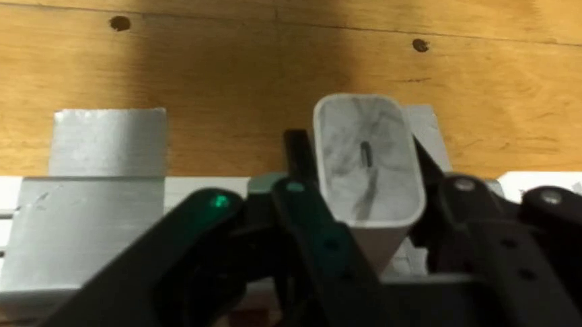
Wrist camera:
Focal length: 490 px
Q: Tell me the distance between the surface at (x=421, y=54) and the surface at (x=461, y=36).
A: 3.2 centimetres
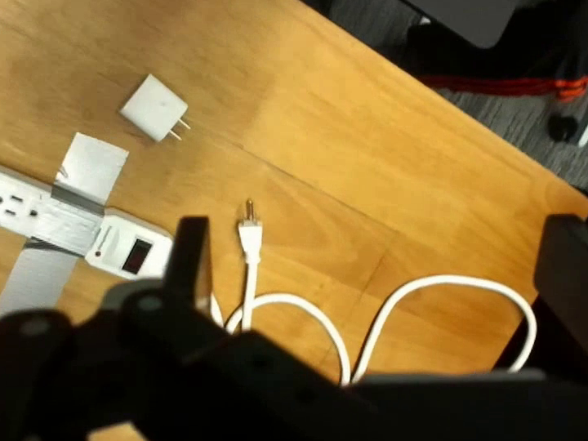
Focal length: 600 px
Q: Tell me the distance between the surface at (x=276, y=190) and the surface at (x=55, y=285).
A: 22.4 centimetres
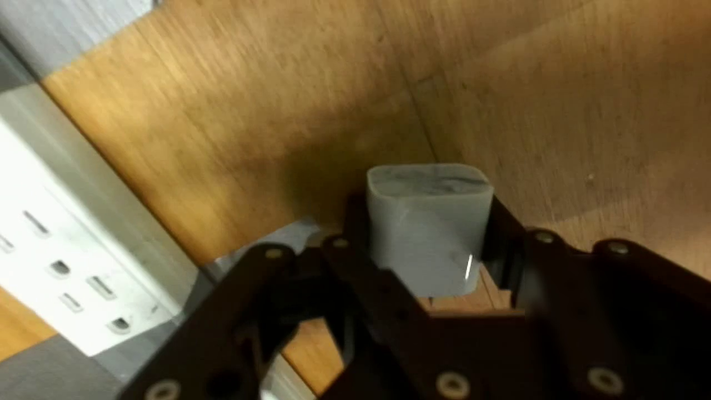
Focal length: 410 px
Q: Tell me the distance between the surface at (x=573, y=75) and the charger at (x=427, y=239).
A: 7.8 centimetres
